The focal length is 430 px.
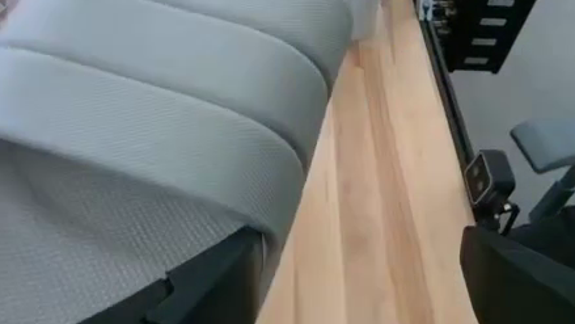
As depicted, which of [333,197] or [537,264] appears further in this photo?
[333,197]

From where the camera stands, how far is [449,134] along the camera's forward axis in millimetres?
509

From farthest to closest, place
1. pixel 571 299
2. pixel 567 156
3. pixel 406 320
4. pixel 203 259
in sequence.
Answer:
pixel 567 156 > pixel 406 320 > pixel 203 259 > pixel 571 299

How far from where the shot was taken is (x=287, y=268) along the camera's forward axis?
15.94 inches

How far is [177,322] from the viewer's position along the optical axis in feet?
0.201

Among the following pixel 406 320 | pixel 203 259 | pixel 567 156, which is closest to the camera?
pixel 203 259

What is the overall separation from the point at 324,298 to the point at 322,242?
0.188 ft

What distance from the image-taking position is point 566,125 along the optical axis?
506 millimetres

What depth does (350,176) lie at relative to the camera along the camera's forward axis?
0.470 m

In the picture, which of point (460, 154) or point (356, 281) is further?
point (460, 154)

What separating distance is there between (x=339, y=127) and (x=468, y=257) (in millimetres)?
419

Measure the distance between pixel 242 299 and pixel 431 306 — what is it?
1.129 feet

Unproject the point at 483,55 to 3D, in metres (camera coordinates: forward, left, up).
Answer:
(0.744, -0.358, 0.193)

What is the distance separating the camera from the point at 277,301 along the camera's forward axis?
38.6 cm

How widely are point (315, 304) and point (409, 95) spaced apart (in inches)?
12.04

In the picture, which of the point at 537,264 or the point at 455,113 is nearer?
the point at 537,264

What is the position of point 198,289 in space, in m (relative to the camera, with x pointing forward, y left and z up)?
(0.072, 0.015, -0.021)

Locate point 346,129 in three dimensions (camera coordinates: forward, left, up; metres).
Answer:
(0.512, -0.073, 0.040)

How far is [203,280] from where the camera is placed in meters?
0.075

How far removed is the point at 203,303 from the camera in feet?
0.226

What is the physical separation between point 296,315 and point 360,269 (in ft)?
0.248

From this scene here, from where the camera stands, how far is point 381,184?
46.4 centimetres

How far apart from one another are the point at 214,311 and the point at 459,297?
1.227ft
